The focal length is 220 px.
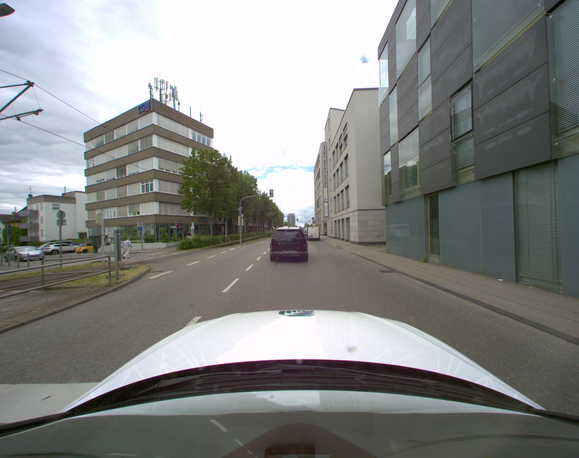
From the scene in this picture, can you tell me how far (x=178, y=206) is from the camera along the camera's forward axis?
116ft

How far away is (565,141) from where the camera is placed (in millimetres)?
4594

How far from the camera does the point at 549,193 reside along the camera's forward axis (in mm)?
4963

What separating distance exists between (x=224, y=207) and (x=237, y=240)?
20.0ft

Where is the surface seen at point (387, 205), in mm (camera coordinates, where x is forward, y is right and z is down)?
(13729, 5954, -1412)

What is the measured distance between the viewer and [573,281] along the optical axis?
452 cm

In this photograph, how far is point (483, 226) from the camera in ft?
21.8

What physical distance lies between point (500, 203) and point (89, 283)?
41.1 feet

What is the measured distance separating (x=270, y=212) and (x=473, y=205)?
2747 inches

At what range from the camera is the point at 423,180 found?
377 inches

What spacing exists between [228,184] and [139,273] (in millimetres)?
27626

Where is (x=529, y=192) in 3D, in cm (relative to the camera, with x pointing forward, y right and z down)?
(544, 593, -88)

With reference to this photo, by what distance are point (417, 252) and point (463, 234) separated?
313 cm

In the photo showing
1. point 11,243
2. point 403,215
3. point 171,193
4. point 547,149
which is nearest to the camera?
point 547,149

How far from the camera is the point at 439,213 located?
28.9ft

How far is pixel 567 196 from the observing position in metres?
4.57

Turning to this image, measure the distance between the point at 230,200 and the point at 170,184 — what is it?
9.76 metres

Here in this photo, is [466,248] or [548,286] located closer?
[548,286]

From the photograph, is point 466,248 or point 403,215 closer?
point 466,248

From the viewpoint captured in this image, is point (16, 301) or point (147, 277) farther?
point (147, 277)

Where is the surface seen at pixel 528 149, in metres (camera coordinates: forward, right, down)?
(5.22, 5.66, -1.85)

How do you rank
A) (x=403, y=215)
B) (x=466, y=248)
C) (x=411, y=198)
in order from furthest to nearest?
(x=403, y=215)
(x=411, y=198)
(x=466, y=248)

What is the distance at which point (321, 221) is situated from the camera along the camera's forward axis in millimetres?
54005
